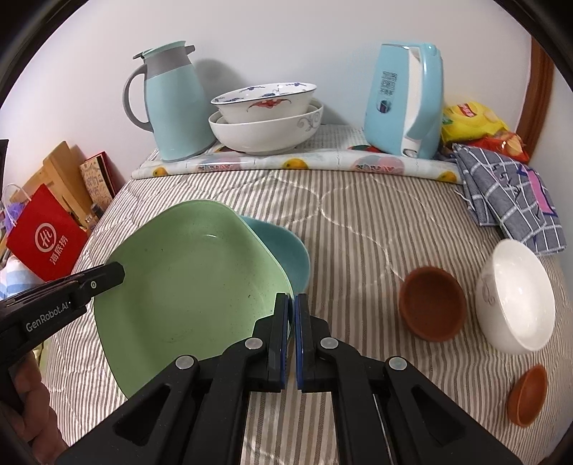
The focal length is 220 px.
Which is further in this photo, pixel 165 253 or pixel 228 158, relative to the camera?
pixel 228 158

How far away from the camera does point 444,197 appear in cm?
27.1

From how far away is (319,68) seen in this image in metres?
0.337

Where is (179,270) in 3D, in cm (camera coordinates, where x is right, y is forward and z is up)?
(-8.8, 15.7, -2.1)

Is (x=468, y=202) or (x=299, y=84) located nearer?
(x=468, y=202)

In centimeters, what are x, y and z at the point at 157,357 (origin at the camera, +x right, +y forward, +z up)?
(-10.5, 13.3, -8.9)

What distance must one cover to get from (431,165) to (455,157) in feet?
0.249

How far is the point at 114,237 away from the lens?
10.63 inches

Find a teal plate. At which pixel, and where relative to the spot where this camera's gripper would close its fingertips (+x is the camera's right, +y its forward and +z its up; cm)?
(287, 250), offset (-0.5, 6.2, 3.0)

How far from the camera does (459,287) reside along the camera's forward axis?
0.159 meters

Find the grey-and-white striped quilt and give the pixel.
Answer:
(358, 222)

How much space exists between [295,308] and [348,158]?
10.16 inches

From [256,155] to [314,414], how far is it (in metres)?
0.336

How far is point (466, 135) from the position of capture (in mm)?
286

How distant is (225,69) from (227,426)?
0.529m

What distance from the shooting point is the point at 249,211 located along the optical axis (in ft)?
0.896

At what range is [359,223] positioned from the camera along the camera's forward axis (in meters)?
0.249

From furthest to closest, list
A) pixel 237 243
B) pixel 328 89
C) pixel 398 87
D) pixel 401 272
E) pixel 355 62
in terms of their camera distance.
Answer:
pixel 328 89 > pixel 355 62 > pixel 398 87 > pixel 401 272 > pixel 237 243

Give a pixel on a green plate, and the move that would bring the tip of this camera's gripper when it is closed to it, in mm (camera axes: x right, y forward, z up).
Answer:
[190, 283], offset (-78, 25, 6)

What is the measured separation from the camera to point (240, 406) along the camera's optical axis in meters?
0.048
